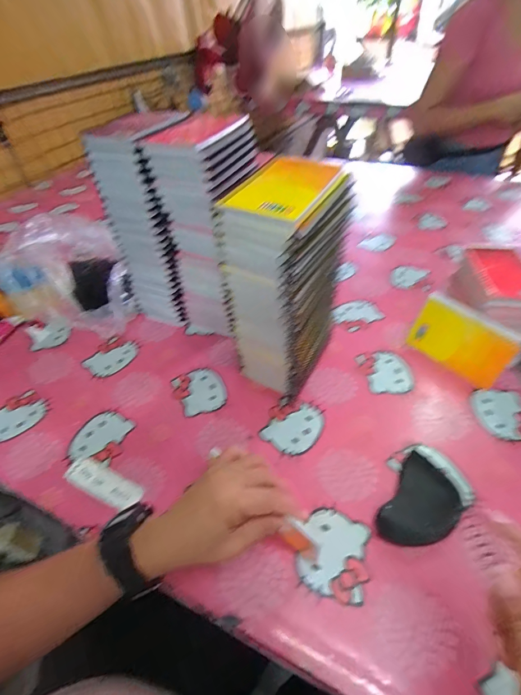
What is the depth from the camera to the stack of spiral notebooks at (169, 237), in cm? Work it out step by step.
Edges: (169, 112), (171, 325)
Actual size parallel to the image plane ≈ 33.5 cm
Apparent size = √((171 − 169)² + (325 − 112)²) = 213 px
Focal length ≈ 330 px
Depth = focal length × actual size / apparent size = 330 × 33.5 / 213 = 51.9 cm
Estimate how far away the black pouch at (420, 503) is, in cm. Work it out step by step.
Edges: (427, 459), (386, 542)
Actual size parallel to the image plane ≈ 10.0 cm
Apparent size = √((427 − 386)² + (542 − 459)²) = 93 px
Depth = focal length × actual size / apparent size = 330 × 10.0 / 93 = 35.5 cm
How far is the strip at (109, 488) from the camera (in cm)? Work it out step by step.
Edges: (70, 465), (136, 503)
Actual size parallel to the image plane ≈ 9.3 cm
Apparent size = √((136 − 70)² + (503 − 465)²) = 76 px
Depth = focal length × actual size / apparent size = 330 × 9.3 / 76 = 40.4 cm
